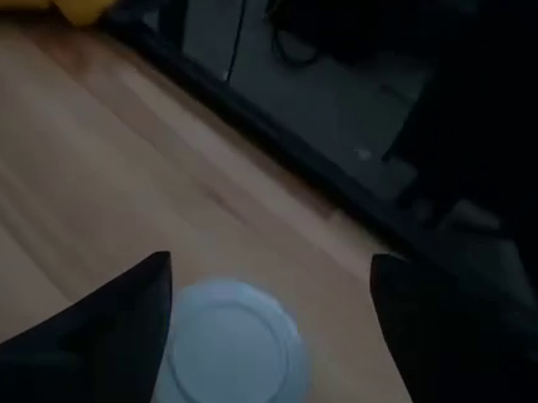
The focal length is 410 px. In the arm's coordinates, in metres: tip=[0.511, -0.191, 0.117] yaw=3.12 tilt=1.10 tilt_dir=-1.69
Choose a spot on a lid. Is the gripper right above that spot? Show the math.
Lid: pixel (231, 349)
Where the gripper would land: (262, 299)
Gap right in the image ≈ -0.009 m
Gap up in the image ≈ -0.016 m
Image right, in the arm's axes = (cos(yaw), sin(yaw)) = (cos(3.12), sin(3.12)) = (-1.000, 0.022)
Image up, in the arm's axes = (-sin(yaw), cos(yaw)) = (-0.022, -1.000)
Move = gap right × image right + gap up × image up = -0.009 × (-1.000, 0.022) + (-0.016) × (-0.022, -1.000) = (0.009, 0.016) m
Target = tip + move = (0.511, -0.191) + (0.009, 0.016) = (0.520, -0.175) m
Length of the move = √(0.009² + 0.016²) = 0.018 m
Lined up (within 0.02 m)? 0.018 < 0.02, so yes
